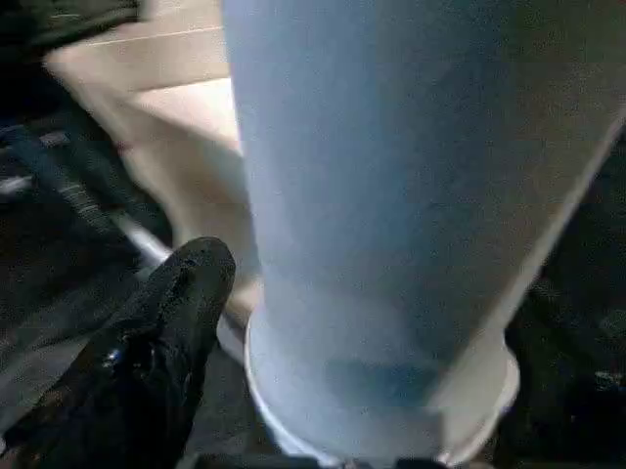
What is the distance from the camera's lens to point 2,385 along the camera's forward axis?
13.0 cm
